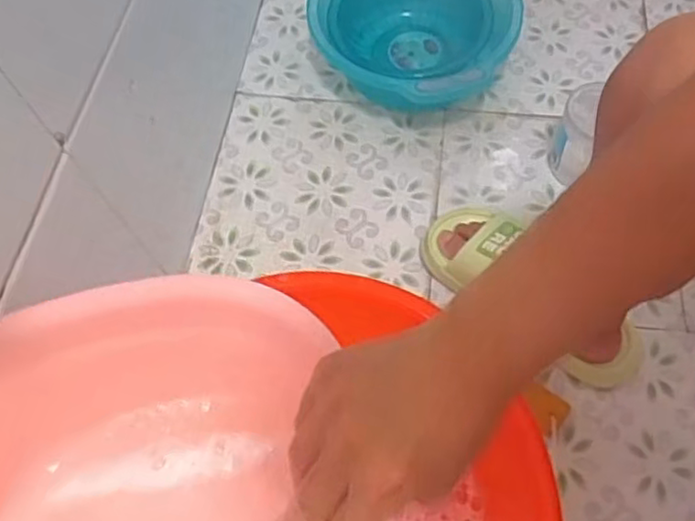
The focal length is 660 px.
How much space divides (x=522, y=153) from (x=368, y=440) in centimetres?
68.4

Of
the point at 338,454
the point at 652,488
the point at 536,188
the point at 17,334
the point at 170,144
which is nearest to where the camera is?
the point at 338,454

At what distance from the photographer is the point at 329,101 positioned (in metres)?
0.961

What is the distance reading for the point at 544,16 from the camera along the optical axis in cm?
99.1

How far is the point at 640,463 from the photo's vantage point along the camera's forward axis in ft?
2.293

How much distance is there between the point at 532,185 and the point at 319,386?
62.5cm

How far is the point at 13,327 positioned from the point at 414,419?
0.213 m

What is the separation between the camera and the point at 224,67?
1.000 metres

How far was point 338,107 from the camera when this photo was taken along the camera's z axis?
0.951 metres

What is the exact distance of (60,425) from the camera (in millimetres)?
386

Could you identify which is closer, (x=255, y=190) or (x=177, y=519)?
(x=177, y=519)

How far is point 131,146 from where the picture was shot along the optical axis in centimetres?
93.3

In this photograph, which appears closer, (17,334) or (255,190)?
(17,334)

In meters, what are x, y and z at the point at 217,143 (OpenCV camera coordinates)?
(-0.186, -0.176, 0.982)

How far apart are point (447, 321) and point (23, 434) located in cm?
22.8

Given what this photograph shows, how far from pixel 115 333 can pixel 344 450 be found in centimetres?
15.9

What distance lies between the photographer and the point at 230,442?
1.327 feet

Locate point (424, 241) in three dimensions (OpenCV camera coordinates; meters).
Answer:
(0.098, -0.027, 0.825)

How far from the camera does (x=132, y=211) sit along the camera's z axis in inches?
35.84

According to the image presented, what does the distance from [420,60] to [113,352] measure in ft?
2.355

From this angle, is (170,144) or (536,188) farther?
(170,144)

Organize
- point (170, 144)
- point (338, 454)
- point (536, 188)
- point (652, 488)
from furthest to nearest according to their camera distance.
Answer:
point (170, 144)
point (536, 188)
point (652, 488)
point (338, 454)

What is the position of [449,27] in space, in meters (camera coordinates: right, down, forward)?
(0.158, -0.364, 0.982)
